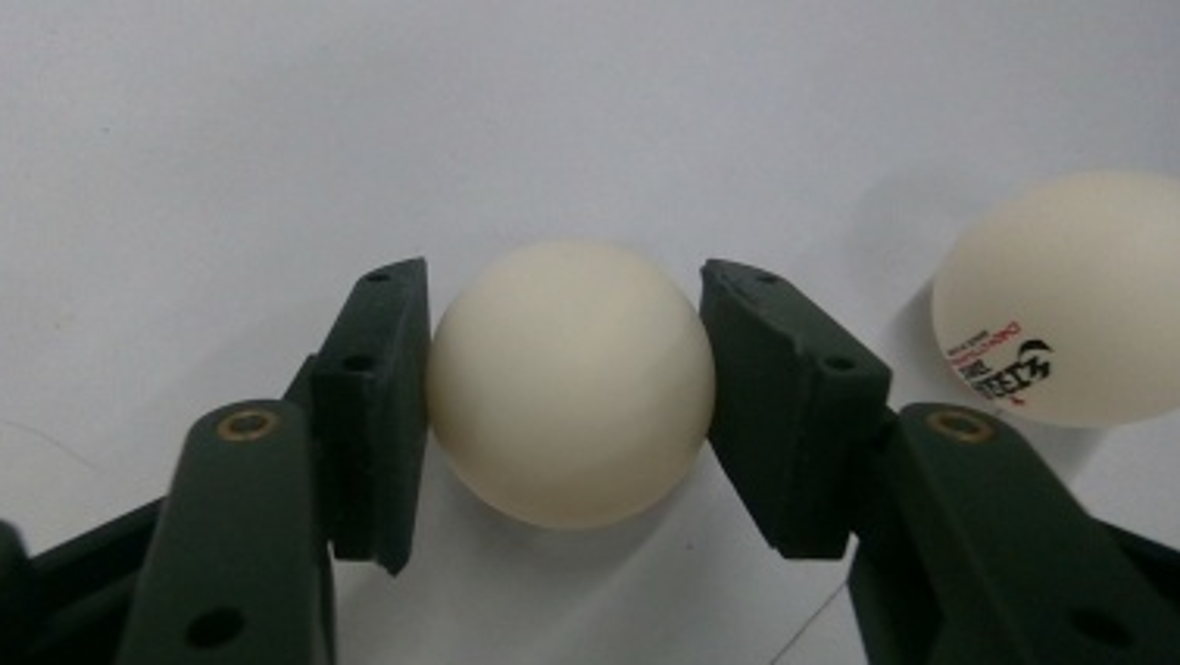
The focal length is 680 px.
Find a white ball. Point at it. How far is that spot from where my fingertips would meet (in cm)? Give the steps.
Where the fingertips would meet: at (550, 345), depth ≈ 10.8 cm
White ball: at (569, 379), depth ≈ 8.2 cm
Ahead = object depth - fingertip depth = 8.2 - 10.8 = -2.6 cm
Right of the fingertips ≈ 0.1 cm
Down from the fingertips ≈ 0.5 cm
Total distance = sqrt(ahead^2 + right^2 + down^2) = sqrt((-2.6)^2 + 0.1^2 + 0.5^2) = 2.6 cm
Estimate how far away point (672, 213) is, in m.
0.128
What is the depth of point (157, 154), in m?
0.123
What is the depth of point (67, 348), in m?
0.111
